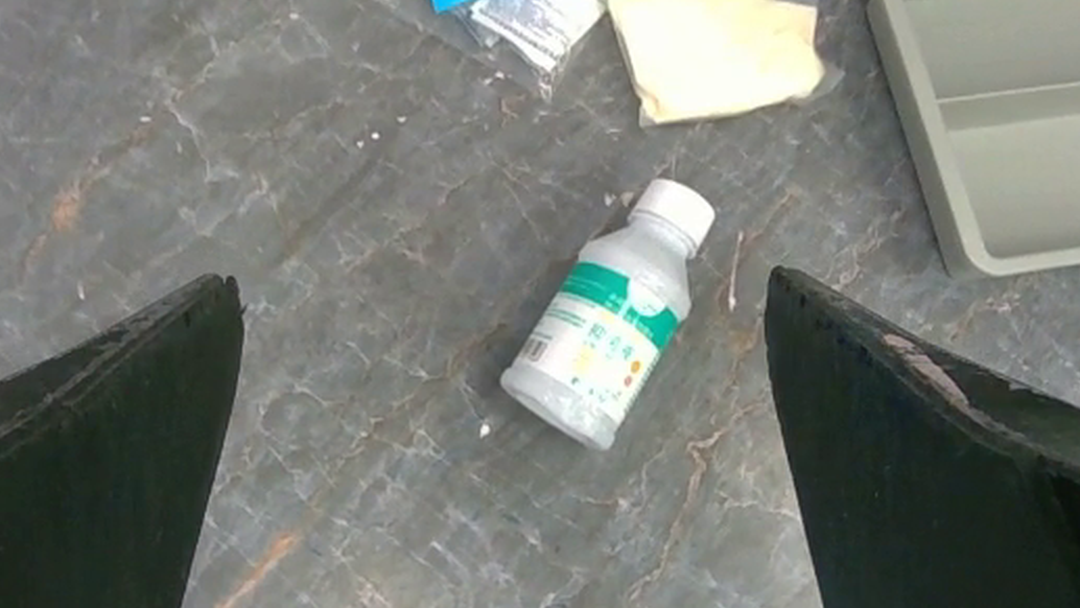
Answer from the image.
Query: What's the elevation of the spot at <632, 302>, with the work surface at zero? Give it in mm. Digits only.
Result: 45
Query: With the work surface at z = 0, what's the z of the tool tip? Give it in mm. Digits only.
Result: 213
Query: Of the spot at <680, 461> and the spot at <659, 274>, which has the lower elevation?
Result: spot at <680, 461>
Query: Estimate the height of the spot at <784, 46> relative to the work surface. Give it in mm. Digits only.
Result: 16
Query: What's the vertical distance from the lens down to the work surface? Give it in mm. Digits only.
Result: 359
